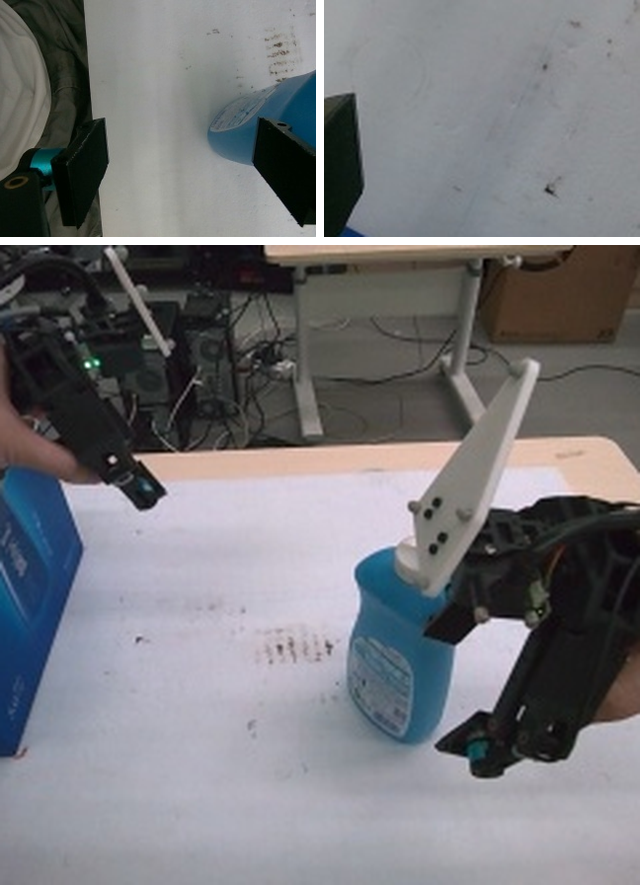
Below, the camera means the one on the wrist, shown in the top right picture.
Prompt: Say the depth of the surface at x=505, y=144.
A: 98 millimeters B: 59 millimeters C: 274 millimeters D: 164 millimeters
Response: C: 274 millimeters

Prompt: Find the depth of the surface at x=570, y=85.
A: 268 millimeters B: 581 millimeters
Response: A: 268 millimeters

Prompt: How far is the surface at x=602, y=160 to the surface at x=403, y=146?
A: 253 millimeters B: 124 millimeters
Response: B: 124 millimeters

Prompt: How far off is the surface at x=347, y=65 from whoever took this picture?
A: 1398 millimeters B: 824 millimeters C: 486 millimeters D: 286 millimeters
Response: D: 286 millimeters

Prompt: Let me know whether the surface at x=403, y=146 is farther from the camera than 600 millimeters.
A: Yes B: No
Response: B: No

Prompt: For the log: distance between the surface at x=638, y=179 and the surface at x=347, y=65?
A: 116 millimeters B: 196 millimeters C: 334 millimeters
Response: B: 196 millimeters

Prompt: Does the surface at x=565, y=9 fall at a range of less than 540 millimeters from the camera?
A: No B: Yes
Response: B: Yes

